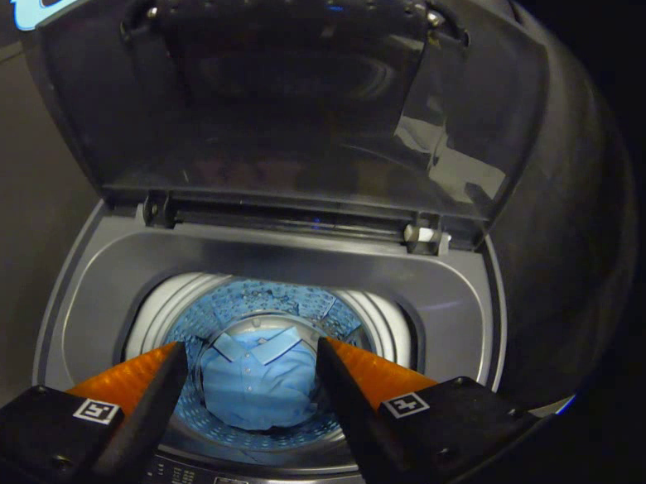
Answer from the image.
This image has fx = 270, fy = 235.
the spot at pixel (434, 244) vs the spot at pixel (233, 122) farther = the spot at pixel (434, 244)
the spot at pixel (161, 136) vs the spot at pixel (166, 190) farther = the spot at pixel (166, 190)
camera range to the spot at pixel (64, 266) = 18.0 centimetres
point-to-point distance the spot at pixel (64, 266)–the spot at pixel (44, 197) = 8.8 centimetres
point-to-point distance the spot at pixel (161, 136)–the spot at pixel (434, 244) = 24.6 centimetres
depth reading for the spot at pixel (99, 291) = 18.3 centimetres
depth at the spot at pixel (44, 197) = 15.5 centimetres
